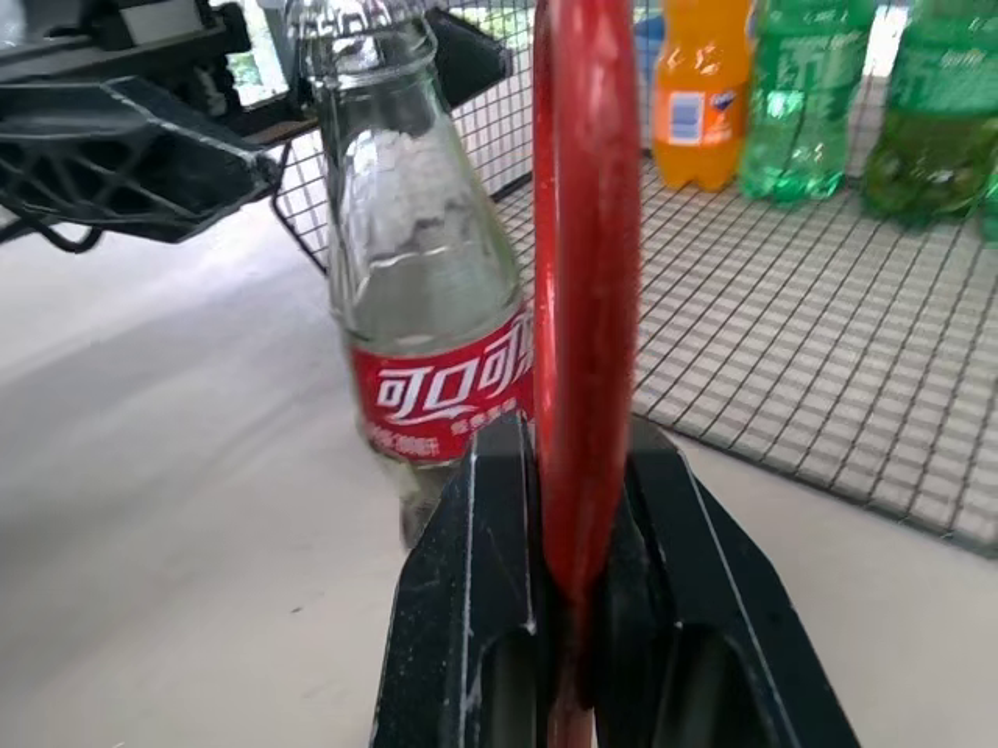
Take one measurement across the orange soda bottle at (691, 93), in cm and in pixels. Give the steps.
Real size ≈ 5.4 cm
Edges: (656, 92), (748, 96)
Size in the image = √((748 − 656)² + (96 − 92)²) = 92 px
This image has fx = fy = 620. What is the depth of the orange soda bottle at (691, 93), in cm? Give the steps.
Distance from the camera = focal length × real size / size in the image = 620 × 5.4 / 92 = 36.4 cm
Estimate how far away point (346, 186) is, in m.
0.131
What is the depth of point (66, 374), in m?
0.344
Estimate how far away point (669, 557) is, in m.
0.061
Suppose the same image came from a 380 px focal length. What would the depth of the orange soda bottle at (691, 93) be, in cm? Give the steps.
Distance from the camera = focal length × real size / size in the image = 380 × 5.4 / 92 = 22.3 cm
